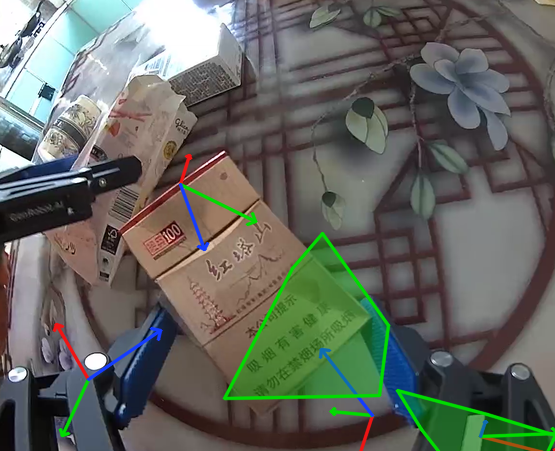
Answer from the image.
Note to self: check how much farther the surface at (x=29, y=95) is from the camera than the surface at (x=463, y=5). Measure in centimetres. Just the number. 118.5
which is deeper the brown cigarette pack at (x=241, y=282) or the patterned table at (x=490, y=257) patterned table
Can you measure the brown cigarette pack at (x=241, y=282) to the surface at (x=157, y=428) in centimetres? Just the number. 15.3
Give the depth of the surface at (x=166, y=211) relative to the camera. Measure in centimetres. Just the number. 10.7
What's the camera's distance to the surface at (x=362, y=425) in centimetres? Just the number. 12.3
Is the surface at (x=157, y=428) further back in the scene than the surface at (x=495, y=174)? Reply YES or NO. YES
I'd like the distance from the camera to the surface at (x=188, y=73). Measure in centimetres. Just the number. 20.3
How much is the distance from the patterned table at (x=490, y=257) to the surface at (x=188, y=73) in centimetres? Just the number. 23.6
